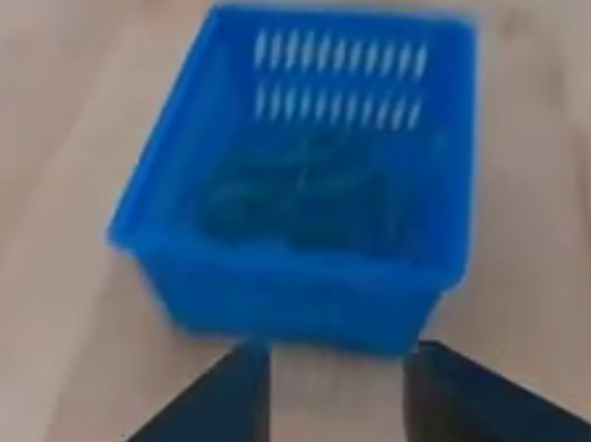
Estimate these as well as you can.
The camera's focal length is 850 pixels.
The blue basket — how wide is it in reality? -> about 11.2 centimetres
